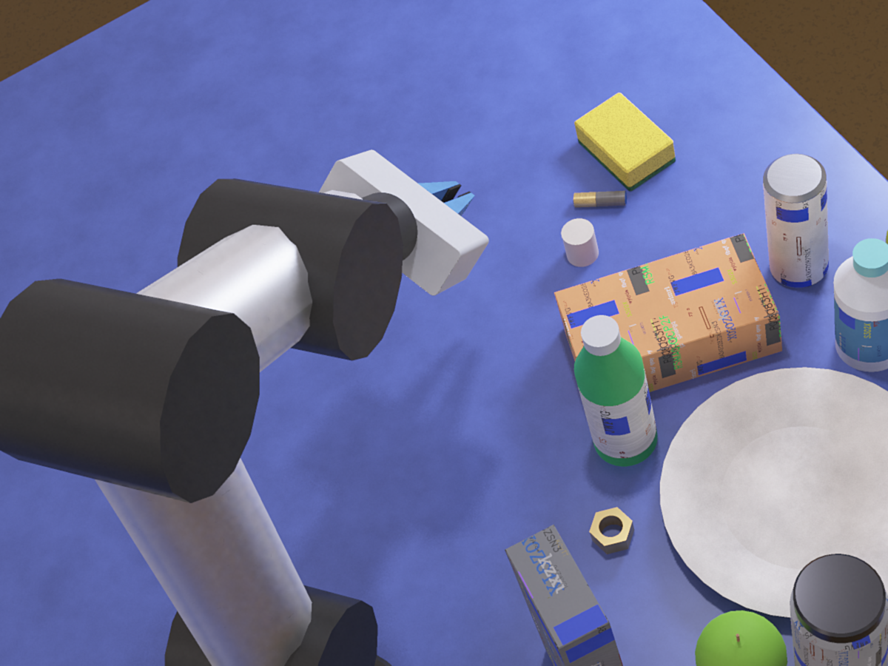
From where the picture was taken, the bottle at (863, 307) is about 4.3 feet away.
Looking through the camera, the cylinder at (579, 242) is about 4.9 feet away.
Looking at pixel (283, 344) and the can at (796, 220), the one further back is the can at (796, 220).
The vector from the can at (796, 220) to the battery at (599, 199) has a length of 0.8 feet.
